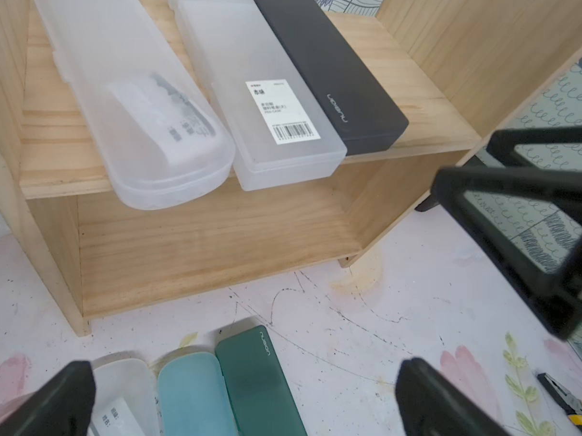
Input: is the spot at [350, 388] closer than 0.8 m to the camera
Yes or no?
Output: yes
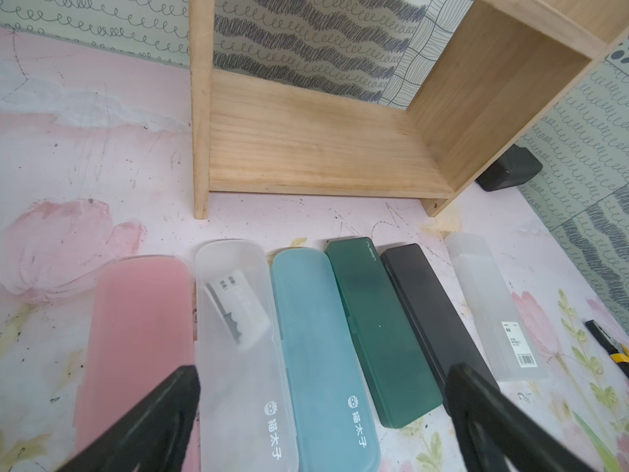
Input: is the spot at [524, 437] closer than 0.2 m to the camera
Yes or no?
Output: yes
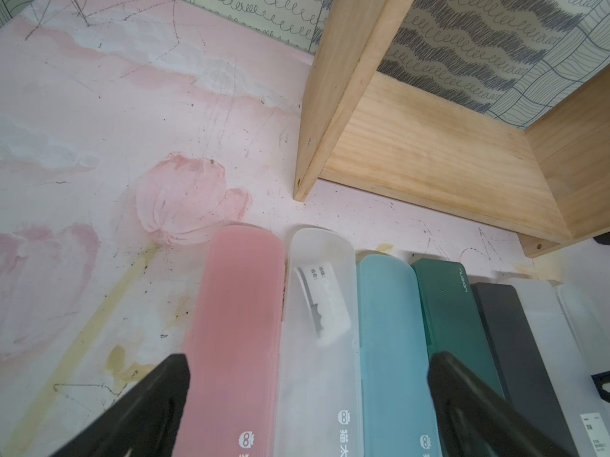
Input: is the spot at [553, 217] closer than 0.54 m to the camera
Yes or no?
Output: yes
